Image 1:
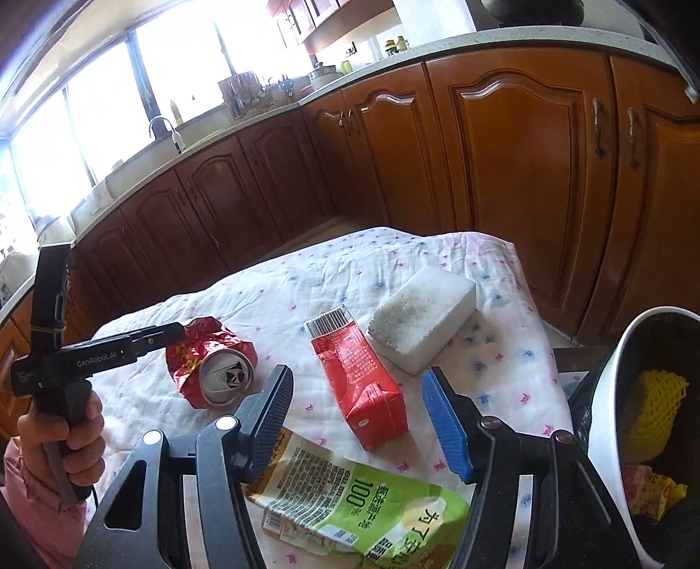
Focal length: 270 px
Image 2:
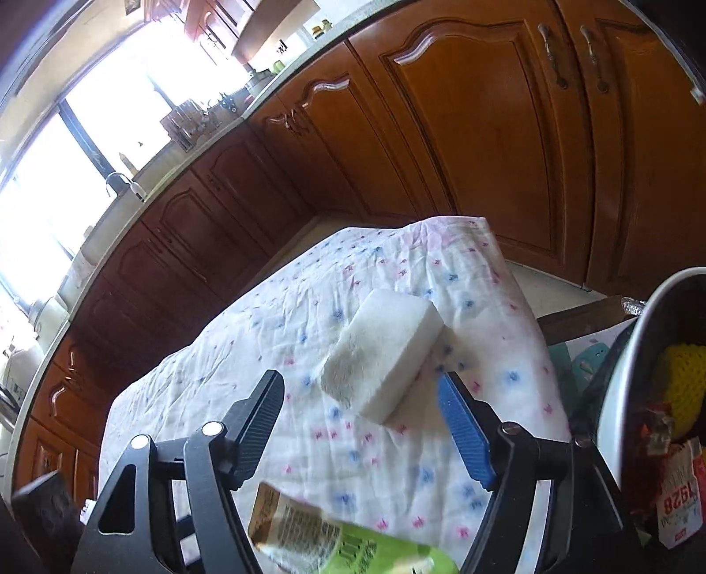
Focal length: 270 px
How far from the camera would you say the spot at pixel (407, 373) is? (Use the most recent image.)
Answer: 15.7 cm.
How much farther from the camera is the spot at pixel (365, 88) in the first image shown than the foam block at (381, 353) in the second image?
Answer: 54.4 cm.
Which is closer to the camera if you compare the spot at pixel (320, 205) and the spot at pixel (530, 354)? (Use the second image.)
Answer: The spot at pixel (530, 354).
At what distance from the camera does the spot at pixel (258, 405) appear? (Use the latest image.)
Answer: 8.5 cm.
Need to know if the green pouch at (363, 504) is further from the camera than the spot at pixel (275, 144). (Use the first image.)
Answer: No.
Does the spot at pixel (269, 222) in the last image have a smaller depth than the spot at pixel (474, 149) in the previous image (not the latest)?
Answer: No.
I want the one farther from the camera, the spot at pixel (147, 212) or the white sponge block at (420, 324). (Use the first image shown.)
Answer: The spot at pixel (147, 212).
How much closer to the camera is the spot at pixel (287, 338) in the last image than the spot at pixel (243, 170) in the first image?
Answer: 92.3 cm.
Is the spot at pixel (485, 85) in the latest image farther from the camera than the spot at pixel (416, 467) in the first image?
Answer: Yes.
